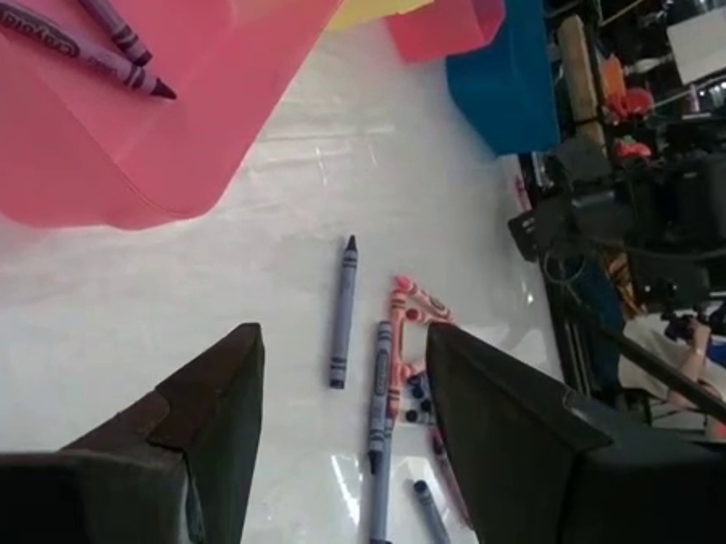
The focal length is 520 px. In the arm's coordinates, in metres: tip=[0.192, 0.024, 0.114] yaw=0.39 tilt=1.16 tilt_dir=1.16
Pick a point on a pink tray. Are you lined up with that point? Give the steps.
Pink tray: pixel (78, 154)
Going straight down, the gripper lands at: (42, 378)
Offset right in the image ~ -0.038 m (measured parallel to the ground, though from here the point appears right of the landing spot)
Offset up in the image ~ 0.041 m
Image right, in the arm's axes = (cos(yaw), sin(yaw)) = (cos(0.39), sin(0.39)) = (0.925, 0.380)
Image up, in the arm's axes = (-sin(yaw), cos(yaw)) = (-0.380, 0.925)
Move = offset right * image right + offset up * image up = -0.038 * (0.925, 0.380) + 0.041 * (-0.380, 0.925) = (-0.051, 0.023) m
Goal = tip + move = (0.192, 0.024) + (-0.051, 0.023) = (0.141, 0.047) m
Distance to move = sqrt((-0.051)**2 + 0.023**2) = 0.056 m
Lined up (within 0.02 m)? 0.056 >= 0.02, so no
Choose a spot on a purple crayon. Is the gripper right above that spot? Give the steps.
Purple crayon: pixel (7, 12)
Going straight down, the gripper lands at: (42, 378)
Offset right in the image ~ -0.040 m
Offset up in the image ~ 0.104 m
Image right, in the arm's axes = (cos(yaw), sin(yaw)) = (cos(0.39), sin(0.39)) = (0.925, 0.380)
Image up, in the arm's axes = (-sin(yaw), cos(yaw)) = (-0.380, 0.925)
Move = offset right * image right + offset up * image up = -0.040 * (0.925, 0.380) + 0.104 * (-0.380, 0.925) = (-0.077, 0.081) m
Goal = tip + move = (0.192, 0.024) + (-0.077, 0.081) = (0.115, 0.105) m
Distance to move = sqrt((-0.077)**2 + 0.081**2) = 0.112 m
Lined up (within 0.02 m)? 0.112 >= 0.02, so no
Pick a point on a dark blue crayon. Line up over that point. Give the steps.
Dark blue crayon: pixel (347, 284)
Going straight down, the gripper lands at: (42, 378)
Offset right in the image ~ 0.169 m
Offset up in the image ~ 0.070 m
Image right, in the arm's axes = (cos(yaw), sin(yaw)) = (cos(0.39), sin(0.39)) = (0.925, 0.380)
Image up, in the arm's axes = (-sin(yaw), cos(yaw)) = (-0.380, 0.925)
Move = offset right * image right + offset up * image up = 0.169 * (0.925, 0.380) + 0.070 * (-0.380, 0.925) = (0.130, 0.129) m
Goal = tip + move = (0.192, 0.024) + (0.130, 0.129) = (0.322, 0.153) m
Distance to move = sqrt(0.130**2 + 0.129**2) = 0.183 m
Already lined up (within 0.02 m)? 0.183 >= 0.02, so no
